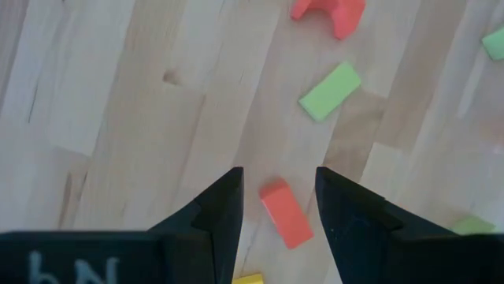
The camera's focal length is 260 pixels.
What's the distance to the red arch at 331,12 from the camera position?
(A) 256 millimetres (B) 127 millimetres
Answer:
A
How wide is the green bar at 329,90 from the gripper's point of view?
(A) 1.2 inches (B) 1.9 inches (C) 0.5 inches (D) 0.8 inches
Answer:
A
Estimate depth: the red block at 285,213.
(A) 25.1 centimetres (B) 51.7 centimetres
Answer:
A
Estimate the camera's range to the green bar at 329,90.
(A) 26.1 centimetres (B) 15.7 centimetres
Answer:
A
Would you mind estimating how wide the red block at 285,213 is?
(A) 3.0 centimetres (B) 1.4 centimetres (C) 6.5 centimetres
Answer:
A
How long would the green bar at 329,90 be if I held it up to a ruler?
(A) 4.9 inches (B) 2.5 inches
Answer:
B
